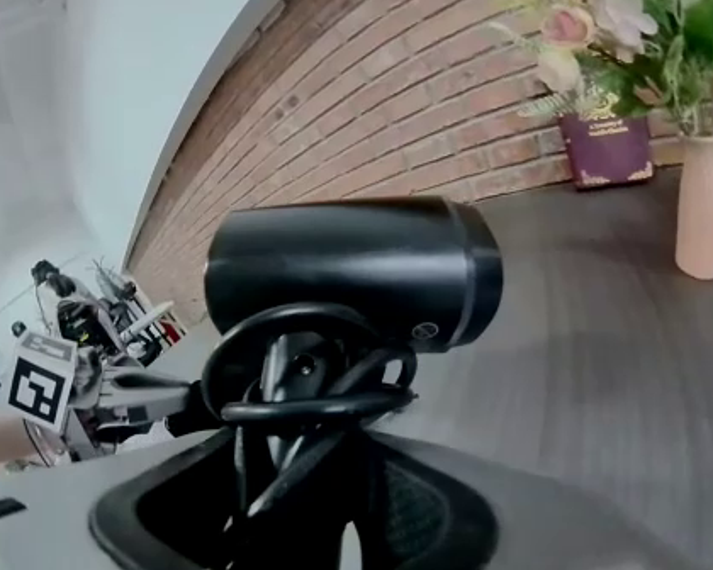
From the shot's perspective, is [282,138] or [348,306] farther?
[282,138]

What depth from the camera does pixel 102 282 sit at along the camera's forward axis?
6.758ft

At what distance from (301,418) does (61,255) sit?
4930mm

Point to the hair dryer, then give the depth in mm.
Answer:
(355, 273), 101 mm

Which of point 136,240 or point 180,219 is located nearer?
point 180,219

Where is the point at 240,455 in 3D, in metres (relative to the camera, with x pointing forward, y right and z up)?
(0.080, -0.042, -0.068)

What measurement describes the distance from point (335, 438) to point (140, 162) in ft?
5.163

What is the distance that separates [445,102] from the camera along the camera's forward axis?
520 millimetres

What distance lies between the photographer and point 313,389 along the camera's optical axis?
0.304 ft

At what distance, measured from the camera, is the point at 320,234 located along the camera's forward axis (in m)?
0.102

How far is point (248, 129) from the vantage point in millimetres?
776

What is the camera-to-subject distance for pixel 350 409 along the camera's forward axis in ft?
0.285

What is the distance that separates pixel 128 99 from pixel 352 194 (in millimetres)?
1144

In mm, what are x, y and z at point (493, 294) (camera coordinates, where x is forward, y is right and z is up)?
(111, 60, -3)

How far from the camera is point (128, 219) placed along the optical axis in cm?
148.6

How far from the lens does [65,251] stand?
2296 millimetres

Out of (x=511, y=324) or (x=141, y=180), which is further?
(x=141, y=180)

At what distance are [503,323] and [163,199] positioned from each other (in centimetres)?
184.5
